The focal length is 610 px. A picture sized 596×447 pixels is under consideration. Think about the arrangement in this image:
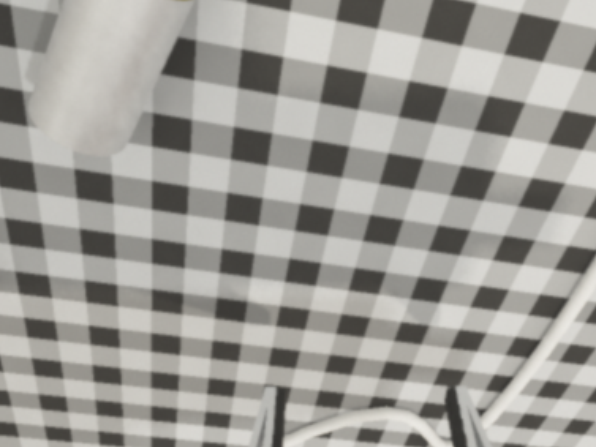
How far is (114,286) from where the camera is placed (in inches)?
6.28

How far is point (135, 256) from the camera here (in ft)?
0.503

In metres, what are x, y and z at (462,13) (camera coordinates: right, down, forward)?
(0.031, -0.039, 0.115)

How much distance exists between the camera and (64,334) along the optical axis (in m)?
0.171

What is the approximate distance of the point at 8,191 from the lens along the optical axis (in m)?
0.143

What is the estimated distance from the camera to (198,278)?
157mm

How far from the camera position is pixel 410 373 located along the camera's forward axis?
0.581ft

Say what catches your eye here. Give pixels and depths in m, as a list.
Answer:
- battery (125, 13): 0.100 m

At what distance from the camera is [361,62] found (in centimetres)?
12.2

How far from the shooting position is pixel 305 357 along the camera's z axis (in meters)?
0.174
